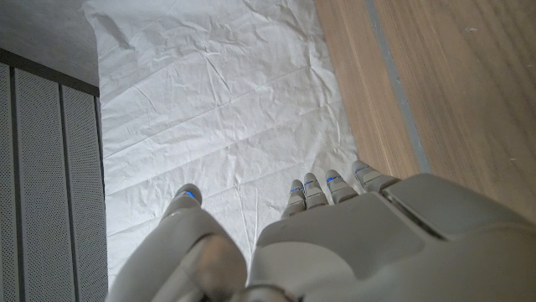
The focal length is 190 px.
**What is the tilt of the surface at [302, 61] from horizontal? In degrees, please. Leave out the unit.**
88

